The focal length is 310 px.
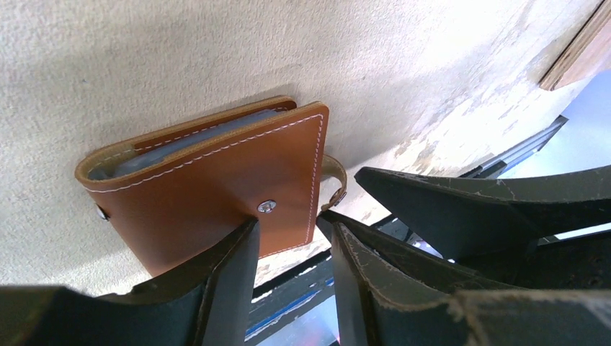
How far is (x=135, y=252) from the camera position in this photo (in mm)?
115

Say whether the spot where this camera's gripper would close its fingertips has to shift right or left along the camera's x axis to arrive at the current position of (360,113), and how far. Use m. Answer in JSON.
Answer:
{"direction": "right", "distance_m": 0.034}

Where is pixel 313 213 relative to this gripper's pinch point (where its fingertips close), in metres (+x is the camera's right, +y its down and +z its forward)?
(0.009, -0.005, 0.013)

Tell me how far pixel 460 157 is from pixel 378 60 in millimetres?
231

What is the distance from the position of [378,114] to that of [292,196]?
0.069 m

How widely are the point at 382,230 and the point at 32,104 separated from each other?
301 mm

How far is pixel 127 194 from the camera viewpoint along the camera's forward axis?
0.302ft

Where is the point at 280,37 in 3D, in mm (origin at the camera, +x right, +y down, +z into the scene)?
(-10, -45, 100)

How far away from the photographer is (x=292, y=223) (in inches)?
6.23

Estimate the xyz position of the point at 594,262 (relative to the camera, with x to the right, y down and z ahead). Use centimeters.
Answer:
(10.3, 3.1, 11.1)

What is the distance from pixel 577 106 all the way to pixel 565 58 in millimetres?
315

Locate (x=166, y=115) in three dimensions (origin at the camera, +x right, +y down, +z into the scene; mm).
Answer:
(-45, -19, 96)

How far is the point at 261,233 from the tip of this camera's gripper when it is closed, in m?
0.016

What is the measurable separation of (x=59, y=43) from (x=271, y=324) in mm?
292

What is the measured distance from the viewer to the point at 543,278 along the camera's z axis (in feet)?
0.406

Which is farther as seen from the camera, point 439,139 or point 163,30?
point 439,139

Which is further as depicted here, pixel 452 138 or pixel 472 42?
pixel 452 138

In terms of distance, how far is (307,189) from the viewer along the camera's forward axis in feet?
0.467

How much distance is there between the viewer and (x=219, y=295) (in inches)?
3.21

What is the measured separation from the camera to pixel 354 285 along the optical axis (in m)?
0.078

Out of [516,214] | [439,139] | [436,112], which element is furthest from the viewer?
[439,139]

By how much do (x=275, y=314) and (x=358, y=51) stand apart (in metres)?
0.254

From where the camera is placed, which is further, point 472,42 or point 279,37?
point 472,42

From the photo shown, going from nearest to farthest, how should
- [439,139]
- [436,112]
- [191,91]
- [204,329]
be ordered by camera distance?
[204,329] → [191,91] → [436,112] → [439,139]

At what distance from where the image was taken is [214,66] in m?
0.094

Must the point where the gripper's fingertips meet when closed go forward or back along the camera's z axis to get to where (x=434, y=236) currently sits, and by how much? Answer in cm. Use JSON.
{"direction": "forward", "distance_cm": 2.9}

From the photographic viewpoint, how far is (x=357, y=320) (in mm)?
74
